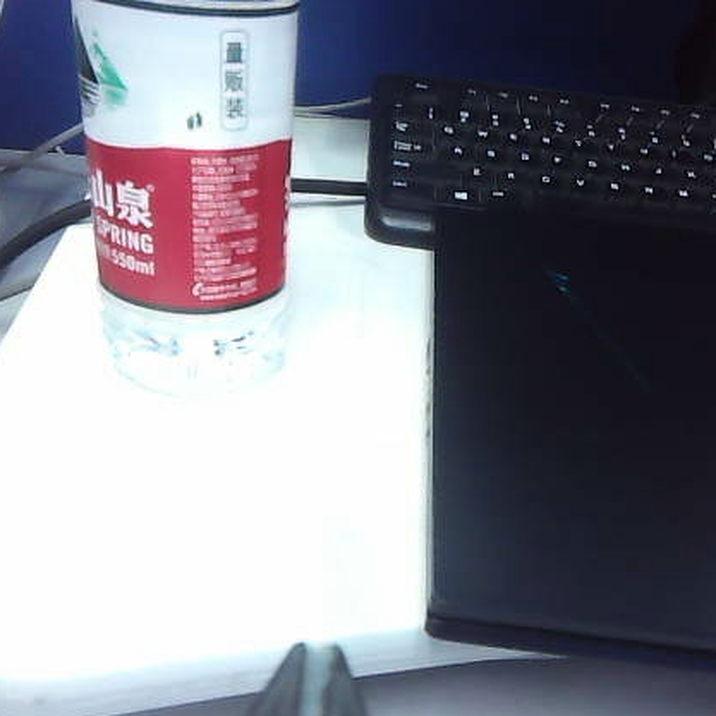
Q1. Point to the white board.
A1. column 170, row 510

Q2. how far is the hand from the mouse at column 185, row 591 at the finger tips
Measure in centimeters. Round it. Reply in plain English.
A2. No mouse in view, so I can't say.

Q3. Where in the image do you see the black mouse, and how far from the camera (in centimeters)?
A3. I can't answer that: there isn't a black mouse in the photo.

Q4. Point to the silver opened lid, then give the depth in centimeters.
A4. I don't see the silver opened lid anywhere in the frame.

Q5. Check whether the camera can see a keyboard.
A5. yes

